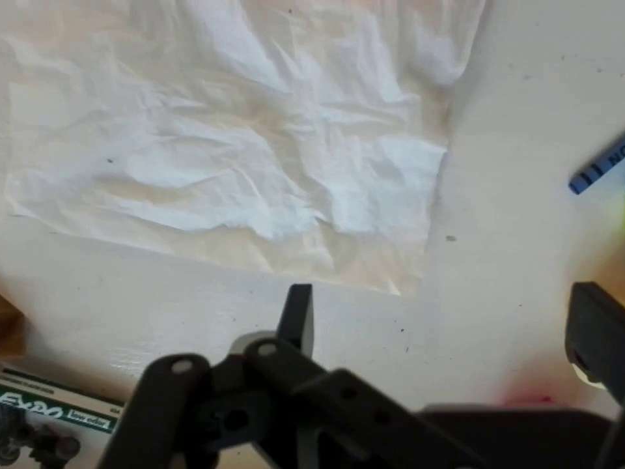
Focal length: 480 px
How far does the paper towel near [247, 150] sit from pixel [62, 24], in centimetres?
About 9 centimetres
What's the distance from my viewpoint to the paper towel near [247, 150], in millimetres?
About 235 millimetres
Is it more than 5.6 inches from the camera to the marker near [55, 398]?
Yes
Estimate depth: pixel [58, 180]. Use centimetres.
About 24 centimetres
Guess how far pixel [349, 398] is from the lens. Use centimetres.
About 9 centimetres
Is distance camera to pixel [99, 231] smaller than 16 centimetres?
No
